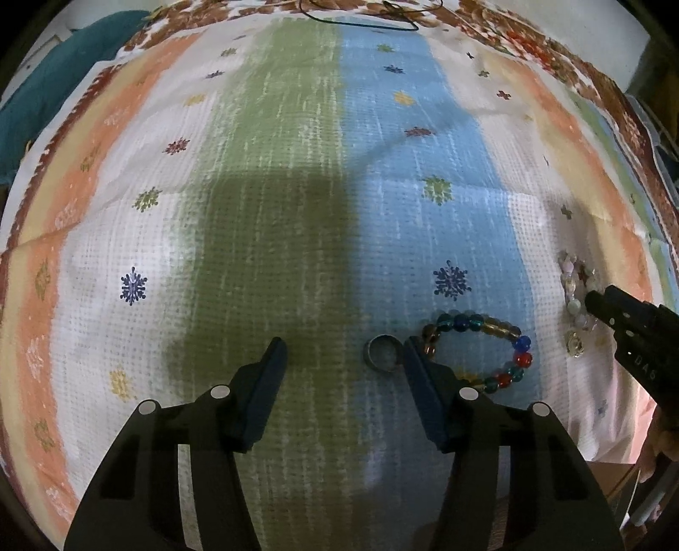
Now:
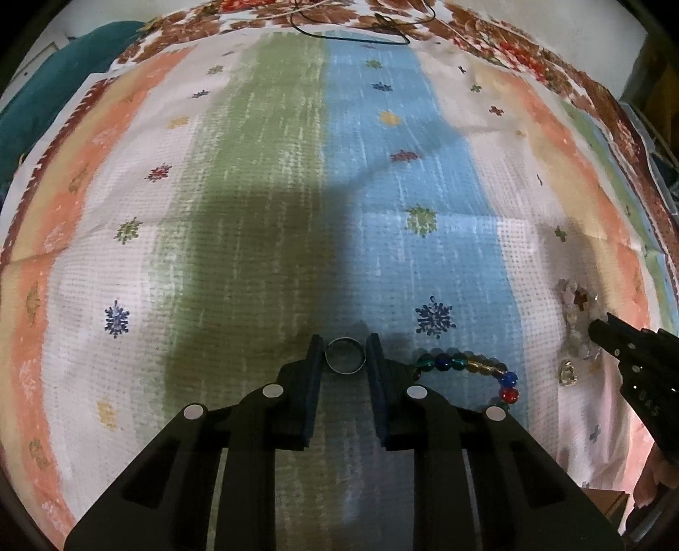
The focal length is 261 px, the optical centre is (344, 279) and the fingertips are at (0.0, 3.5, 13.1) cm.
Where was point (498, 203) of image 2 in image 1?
[507, 179]
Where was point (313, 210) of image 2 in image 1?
[333, 178]
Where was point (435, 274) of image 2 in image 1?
[451, 240]
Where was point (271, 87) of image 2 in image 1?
[287, 68]
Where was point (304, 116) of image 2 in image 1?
[321, 94]
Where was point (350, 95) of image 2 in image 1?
[364, 76]
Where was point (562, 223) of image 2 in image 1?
[568, 203]
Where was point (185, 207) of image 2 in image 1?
[206, 176]
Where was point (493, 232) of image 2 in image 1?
[504, 205]
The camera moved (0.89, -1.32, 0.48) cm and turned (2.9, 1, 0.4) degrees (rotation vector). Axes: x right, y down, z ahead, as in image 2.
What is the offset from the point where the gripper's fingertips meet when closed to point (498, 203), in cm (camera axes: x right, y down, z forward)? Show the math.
Same point in image 1: (507, 179)
Lens distortion: too large to triangulate
Depth ≈ 16.1 cm
Right of the camera ≈ 11.2 cm
Down from the camera ≈ -5.5 cm
From the fingertips = (right, down, depth) - fingertips = (11.2, -5.5, 16.1) - (0.0, 3.5, 13.1) = (11.2, -9.0, 3.0) cm
Is that point where the fingertips would close? no
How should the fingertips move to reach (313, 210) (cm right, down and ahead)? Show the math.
Same point in image 1: (333, 178)
Lens distortion: too large to triangulate
Depth ≈ 14.8 cm
Right of the camera ≈ -1.8 cm
Down from the camera ≈ -4.1 cm
From the fingertips = (right, down, depth) - fingertips = (-1.8, -4.1, 14.8) - (0.0, 3.5, 13.1) = (-1.8, -7.6, 1.7) cm
Is that point where the fingertips would close? no
